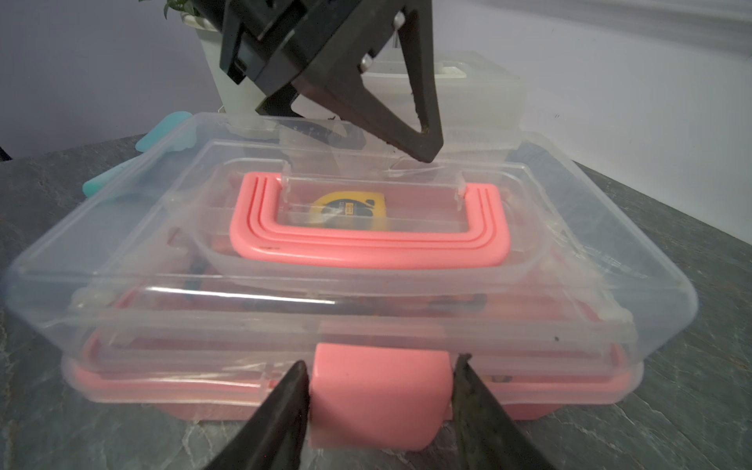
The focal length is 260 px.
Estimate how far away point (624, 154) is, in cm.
40.7
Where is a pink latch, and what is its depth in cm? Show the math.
Location: (380, 390)
Edges: (310, 395), (450, 399)
Apparent span = √((450 - 310)² + (399 - 395)²) = 140 px
True span ≈ 4.4 cm
Distance from the camera = focal length × true span / apparent span = 260 × 4.4 / 140 = 8.2 cm
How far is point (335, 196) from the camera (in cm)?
14.1
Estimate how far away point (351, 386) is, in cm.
8.2
